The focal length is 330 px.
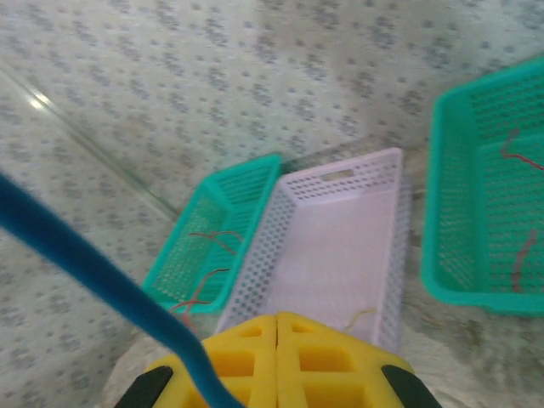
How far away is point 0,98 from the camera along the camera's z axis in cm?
71.7

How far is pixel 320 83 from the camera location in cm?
57.0

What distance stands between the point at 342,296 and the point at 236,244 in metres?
0.318

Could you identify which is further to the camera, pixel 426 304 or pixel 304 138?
pixel 304 138

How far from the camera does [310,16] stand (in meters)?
0.490

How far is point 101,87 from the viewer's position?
2.316ft

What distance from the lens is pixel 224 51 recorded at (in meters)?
0.569

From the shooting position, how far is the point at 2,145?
0.702 metres

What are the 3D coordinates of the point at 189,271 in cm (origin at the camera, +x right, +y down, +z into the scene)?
(-19.3, 15.4, 76.3)

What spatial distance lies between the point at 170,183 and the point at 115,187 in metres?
0.143

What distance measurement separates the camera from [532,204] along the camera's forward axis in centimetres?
42.4

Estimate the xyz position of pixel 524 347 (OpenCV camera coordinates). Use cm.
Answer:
(26.1, 14.8, 34.1)

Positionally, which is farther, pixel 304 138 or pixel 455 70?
pixel 304 138

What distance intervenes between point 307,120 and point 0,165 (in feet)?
2.130

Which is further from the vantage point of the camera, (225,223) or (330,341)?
(225,223)

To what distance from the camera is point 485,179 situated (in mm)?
487

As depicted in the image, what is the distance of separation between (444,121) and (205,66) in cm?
41.4
